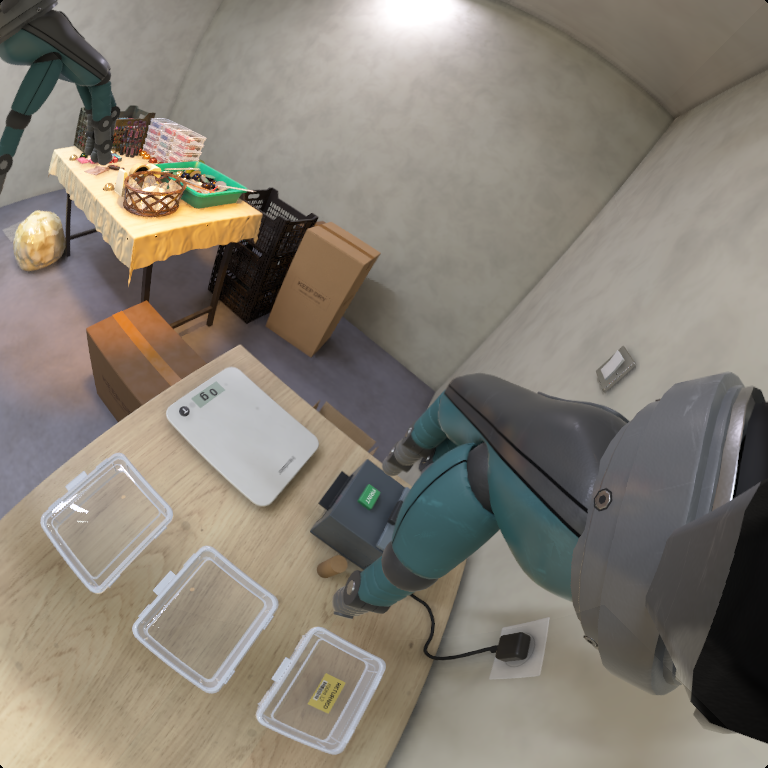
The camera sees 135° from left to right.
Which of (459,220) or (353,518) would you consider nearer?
(353,518)

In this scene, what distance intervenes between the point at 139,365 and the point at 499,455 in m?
1.188

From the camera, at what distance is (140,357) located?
0.910m

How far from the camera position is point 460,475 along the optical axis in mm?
85

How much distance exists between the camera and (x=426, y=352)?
231.7cm

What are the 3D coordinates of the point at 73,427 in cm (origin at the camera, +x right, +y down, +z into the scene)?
(-129.7, 18.2, 91.5)

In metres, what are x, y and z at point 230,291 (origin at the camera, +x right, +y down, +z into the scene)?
(-1.023, -0.616, 1.950)

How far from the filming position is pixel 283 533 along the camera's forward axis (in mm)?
427

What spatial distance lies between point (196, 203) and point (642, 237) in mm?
1627

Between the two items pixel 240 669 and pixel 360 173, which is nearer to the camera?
pixel 240 669

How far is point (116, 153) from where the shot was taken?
40.36 inches

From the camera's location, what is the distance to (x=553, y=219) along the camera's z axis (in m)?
1.558

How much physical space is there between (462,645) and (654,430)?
0.522m

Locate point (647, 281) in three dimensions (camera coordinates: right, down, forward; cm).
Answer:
(64.7, -25.2, 59.0)

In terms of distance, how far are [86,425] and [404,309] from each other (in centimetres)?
200.3

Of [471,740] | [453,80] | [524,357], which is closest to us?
[471,740]

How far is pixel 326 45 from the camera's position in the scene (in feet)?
4.534

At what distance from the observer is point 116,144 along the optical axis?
1.020m

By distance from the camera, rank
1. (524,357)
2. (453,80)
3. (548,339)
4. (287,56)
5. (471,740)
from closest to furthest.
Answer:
(471,740), (548,339), (524,357), (453,80), (287,56)

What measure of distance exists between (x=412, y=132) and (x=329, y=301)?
3.969 ft

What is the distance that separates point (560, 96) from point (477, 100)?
1.649ft

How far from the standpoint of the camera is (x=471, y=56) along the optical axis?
3.912 ft

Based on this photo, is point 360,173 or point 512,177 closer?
point 512,177
